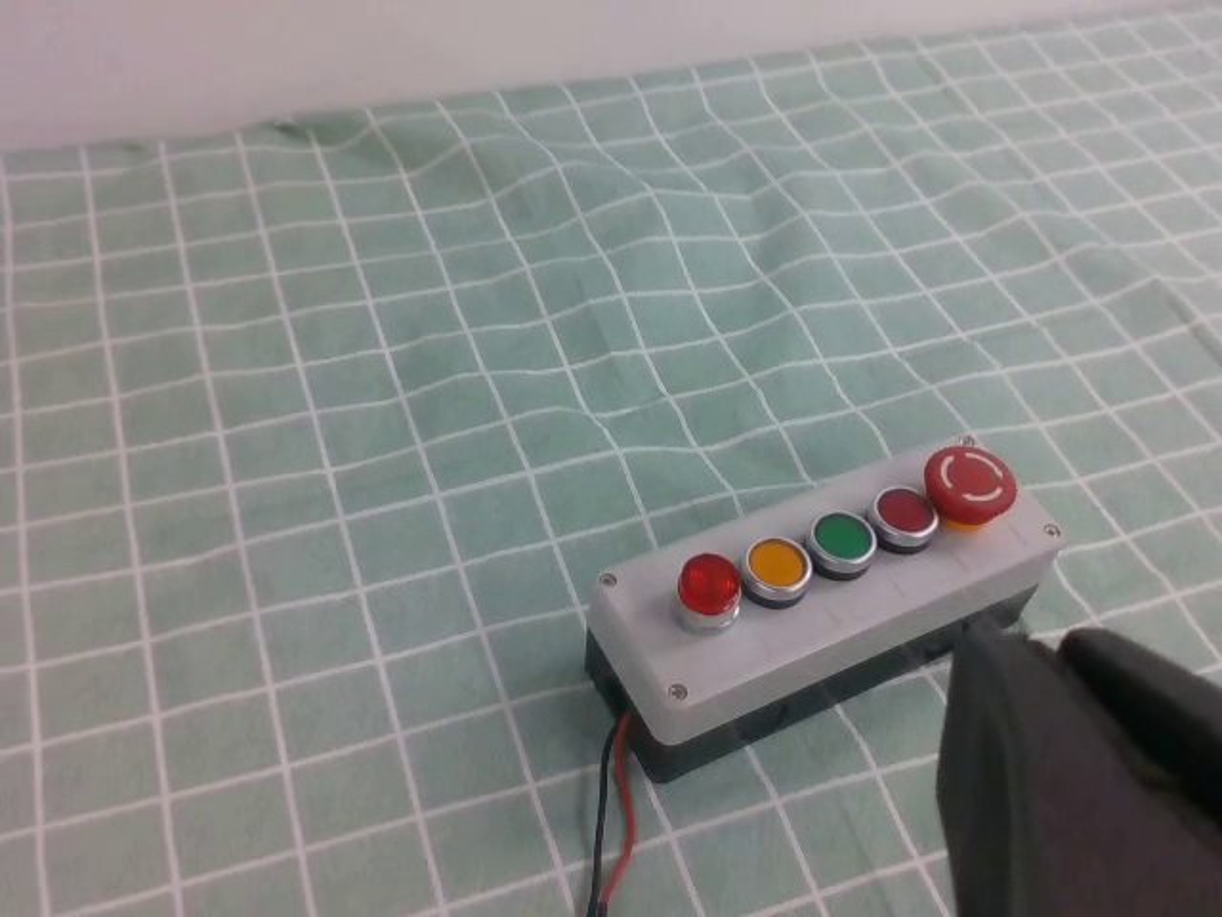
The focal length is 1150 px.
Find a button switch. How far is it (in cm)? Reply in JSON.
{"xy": [969, 482], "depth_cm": 50.1}
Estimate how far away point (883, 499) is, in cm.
50.0
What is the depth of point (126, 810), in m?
0.47
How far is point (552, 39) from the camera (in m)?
0.77
